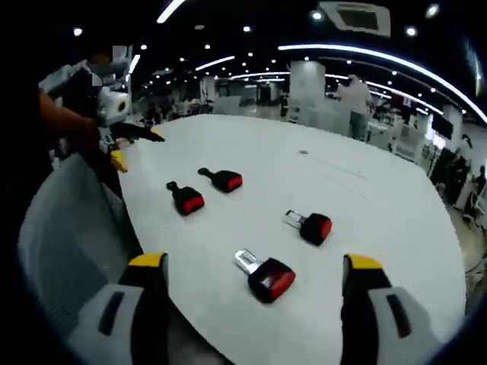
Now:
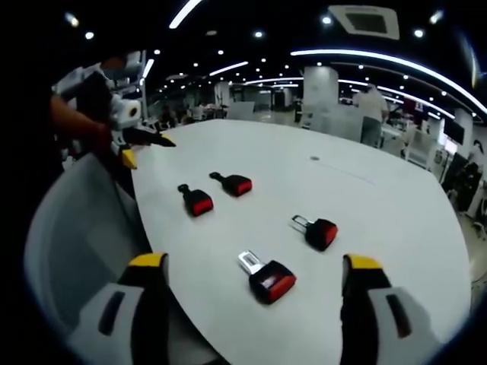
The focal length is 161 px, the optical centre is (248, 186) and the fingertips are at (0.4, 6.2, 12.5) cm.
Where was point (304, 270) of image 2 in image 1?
[301, 265]
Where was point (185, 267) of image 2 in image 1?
[180, 267]
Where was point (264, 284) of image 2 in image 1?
[264, 283]
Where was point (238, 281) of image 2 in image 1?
[237, 281]
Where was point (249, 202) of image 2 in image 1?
[241, 198]
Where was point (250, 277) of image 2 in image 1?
[249, 277]
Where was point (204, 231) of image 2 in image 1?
[196, 230]
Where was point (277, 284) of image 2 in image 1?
[277, 282]
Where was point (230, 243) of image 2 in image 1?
[225, 242]
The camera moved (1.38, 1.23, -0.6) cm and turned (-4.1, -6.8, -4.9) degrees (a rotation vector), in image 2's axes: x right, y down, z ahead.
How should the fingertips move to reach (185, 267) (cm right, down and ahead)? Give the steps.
In image 1: (180, 267)
Lens distortion: too large to triangulate
Estimated depth ≈ 20.9 cm
Right of the camera ≈ -9.6 cm
Down from the camera ≈ 12.4 cm
From the fingertips = (right, down, depth) - fingertips = (-9.6, 12.4, 20.9) - (0.4, 6.2, 12.5) = (-10.0, 6.2, 8.4) cm
Is that point where the fingertips would close? no
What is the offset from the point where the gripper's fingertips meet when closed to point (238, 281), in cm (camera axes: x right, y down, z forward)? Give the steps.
In image 1: (237, 281)
Lens distortion: too large to triangulate
Estimated depth ≈ 19.2 cm
Right of the camera ≈ -1.4 cm
Down from the camera ≈ 13.1 cm
From the fingertips = (right, down, depth) - fingertips = (-1.4, 13.1, 19.2) - (0.4, 6.2, 12.5) = (-1.8, 6.9, 6.7) cm
Is that point where the fingertips would close? no
